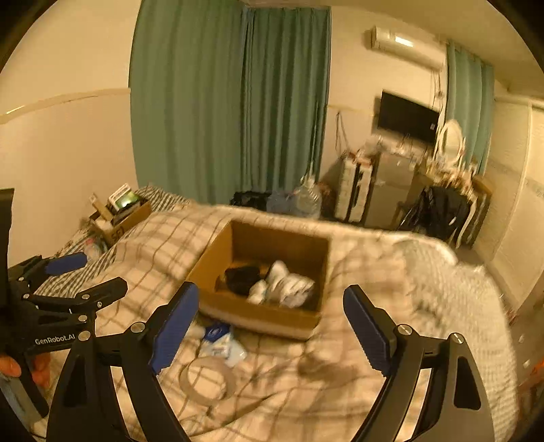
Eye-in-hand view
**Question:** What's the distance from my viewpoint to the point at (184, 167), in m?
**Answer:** 1.330 m

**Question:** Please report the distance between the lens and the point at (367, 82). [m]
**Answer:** 1.656 m

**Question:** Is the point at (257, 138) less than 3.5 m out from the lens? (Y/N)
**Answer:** Y

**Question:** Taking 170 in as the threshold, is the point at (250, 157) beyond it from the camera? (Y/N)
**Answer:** N

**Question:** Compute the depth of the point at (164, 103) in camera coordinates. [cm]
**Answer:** 94.7 cm

